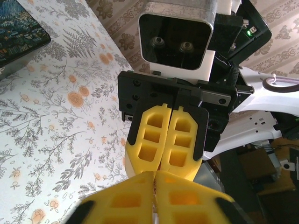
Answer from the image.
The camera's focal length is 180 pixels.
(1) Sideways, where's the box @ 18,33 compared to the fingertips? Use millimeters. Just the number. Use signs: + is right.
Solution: -196
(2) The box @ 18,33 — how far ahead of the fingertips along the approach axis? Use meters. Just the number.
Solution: 0.216
